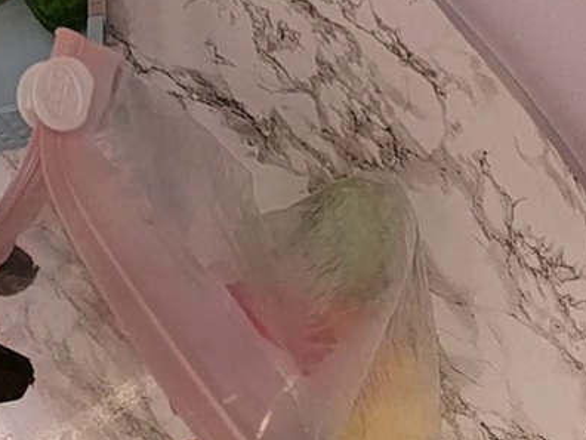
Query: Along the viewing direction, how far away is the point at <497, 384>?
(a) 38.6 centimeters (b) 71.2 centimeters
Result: a
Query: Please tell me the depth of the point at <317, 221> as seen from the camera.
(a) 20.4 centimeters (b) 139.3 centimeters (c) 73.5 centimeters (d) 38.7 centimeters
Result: d
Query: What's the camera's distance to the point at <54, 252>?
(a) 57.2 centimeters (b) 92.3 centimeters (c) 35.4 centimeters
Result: c
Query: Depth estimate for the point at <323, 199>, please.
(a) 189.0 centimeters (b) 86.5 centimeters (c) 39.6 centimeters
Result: c
